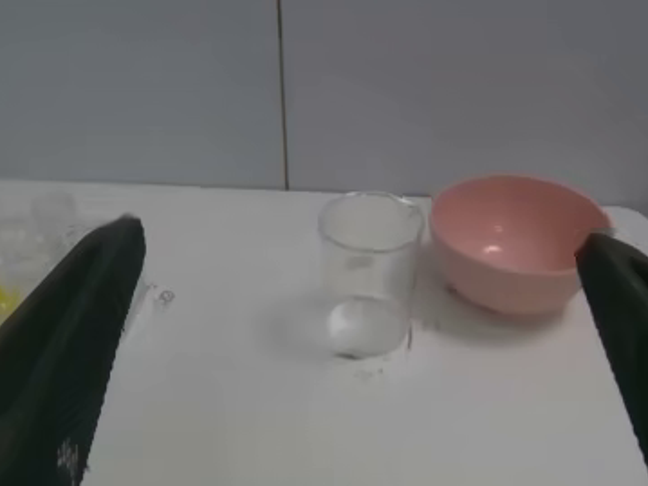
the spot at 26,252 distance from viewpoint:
18 in
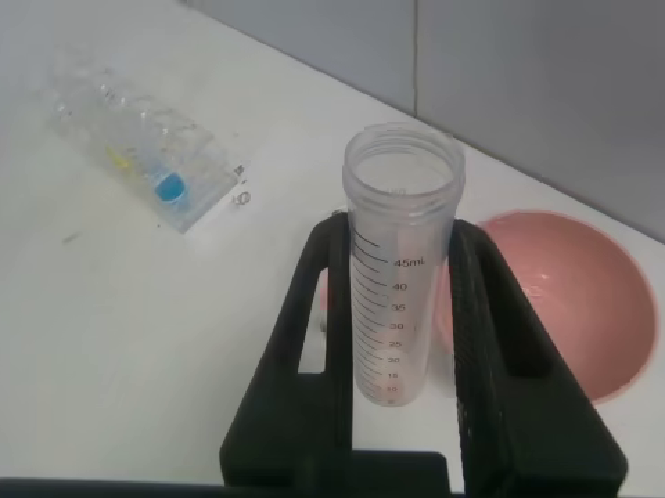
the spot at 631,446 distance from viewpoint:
12 in
